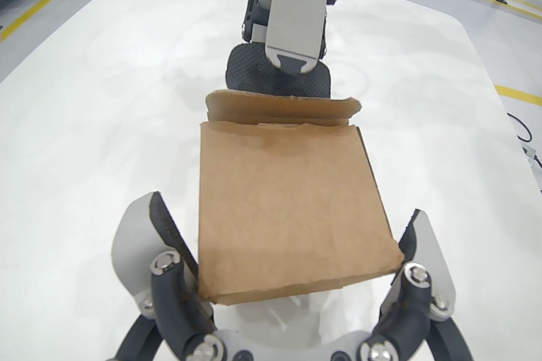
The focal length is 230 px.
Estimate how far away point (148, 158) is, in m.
0.188
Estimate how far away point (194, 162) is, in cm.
19.2
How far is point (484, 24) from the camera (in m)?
1.839
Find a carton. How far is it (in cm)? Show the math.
Position in the image: (283, 202)
Edge pixels: (199, 198), (379, 193)
Size in the image = √((379 - 199)² + (198 - 193)²) = 180 px
True size ≈ 7.8 cm
Distance = focal length · true size / size in the image = 230 · 7.8 / 180 = 10.0 cm
